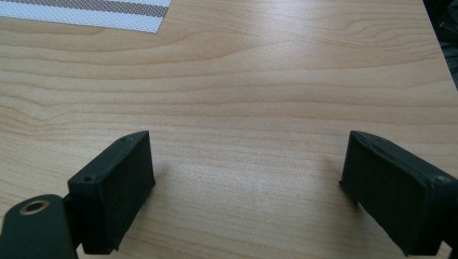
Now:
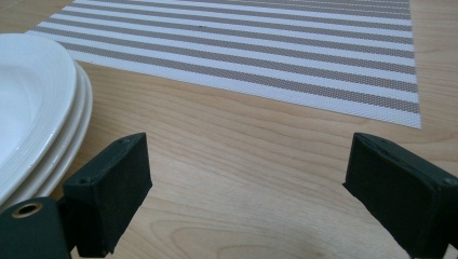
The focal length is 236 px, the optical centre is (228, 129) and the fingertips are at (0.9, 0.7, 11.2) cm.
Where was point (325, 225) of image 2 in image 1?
out of view
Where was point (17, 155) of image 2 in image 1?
out of view
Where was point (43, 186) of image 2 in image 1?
out of view
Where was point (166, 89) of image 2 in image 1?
out of view
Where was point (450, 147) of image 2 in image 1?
[178, 48]
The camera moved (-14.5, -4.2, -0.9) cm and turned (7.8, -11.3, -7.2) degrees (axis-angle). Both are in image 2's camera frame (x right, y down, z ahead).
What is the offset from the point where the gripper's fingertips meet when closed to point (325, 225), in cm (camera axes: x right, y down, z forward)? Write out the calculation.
Match in image 1: out of view, so can't triangulate
Depth ≈ 13.5 cm
Right of the camera = (x - centre x) * depth / focal length = (325 - 228) * 13.5 / 236 = 5.5 cm
Down from the camera = (y - centre y) * depth / focal length = (225 - 129) * 13.5 / 236 = 5.5 cm
Offset = (right, down, depth) - fingertips = (5.5, 5.5, 13.5) - (0.9, 0.7, 11.2) = (4.6, 4.8, 2.3) cm
Between the fingers? no
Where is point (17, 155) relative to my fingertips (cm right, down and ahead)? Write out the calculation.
Match in image 1: out of view, so can't triangulate
Depth ≈ 12.3 cm
Right of the camera = (x - centre x) * depth / focal length = (17 - 228) * 12.3 / 236 = -11.0 cm
Down from the camera = (y - centre y) * depth / focal length = (155 - 129) * 12.3 / 236 = 1.4 cm
Offset = (right, down, depth) - fingertips = (-11.0, 1.4, 12.3) - (0.9, 0.7, 11.2) = (-11.9, 0.7, 1.1) cm
Between the fingers? no
